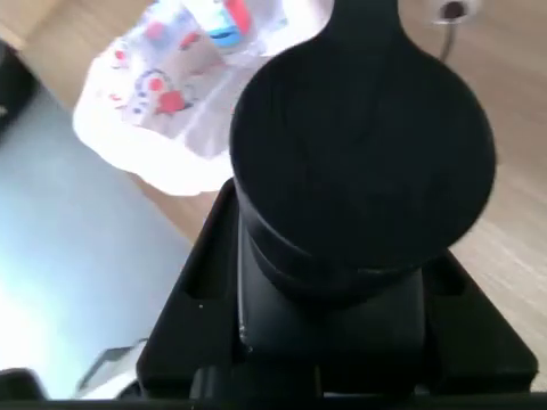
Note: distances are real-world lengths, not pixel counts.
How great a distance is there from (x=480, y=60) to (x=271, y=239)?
423 millimetres

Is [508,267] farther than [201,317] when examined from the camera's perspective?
Yes

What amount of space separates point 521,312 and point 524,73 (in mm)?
231

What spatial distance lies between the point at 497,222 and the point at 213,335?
0.335m

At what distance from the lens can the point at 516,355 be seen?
70mm

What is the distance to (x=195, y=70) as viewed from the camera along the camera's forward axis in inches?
19.10

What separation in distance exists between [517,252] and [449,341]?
1.000ft

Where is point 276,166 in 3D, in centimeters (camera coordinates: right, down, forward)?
(0.0, -0.5, 4.9)

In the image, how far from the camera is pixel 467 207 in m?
0.048

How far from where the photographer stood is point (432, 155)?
4.9cm

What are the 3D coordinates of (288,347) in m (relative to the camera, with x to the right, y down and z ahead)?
(0.003, 0.027, 0.069)

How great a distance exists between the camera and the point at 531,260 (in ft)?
1.034

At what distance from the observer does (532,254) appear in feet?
1.037

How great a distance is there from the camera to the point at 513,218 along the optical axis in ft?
1.078

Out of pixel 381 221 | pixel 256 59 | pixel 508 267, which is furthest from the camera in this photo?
pixel 256 59

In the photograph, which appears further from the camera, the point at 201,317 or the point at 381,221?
the point at 201,317

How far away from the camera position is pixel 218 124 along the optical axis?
1.487ft

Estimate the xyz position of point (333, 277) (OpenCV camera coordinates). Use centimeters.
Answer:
(0.8, 1.0, 5.1)

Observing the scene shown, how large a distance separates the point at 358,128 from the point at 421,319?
4.3 cm

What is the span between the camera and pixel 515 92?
0.359m

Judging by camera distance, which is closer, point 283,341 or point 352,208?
point 352,208

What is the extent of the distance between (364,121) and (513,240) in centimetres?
34.1

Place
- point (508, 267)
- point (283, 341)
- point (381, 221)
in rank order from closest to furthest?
point (381, 221), point (283, 341), point (508, 267)
